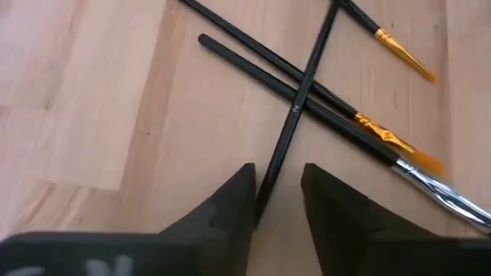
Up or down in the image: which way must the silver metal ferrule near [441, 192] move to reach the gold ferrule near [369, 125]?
Up.
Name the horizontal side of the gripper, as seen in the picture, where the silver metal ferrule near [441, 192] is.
Right.
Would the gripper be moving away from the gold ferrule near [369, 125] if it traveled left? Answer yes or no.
Yes.
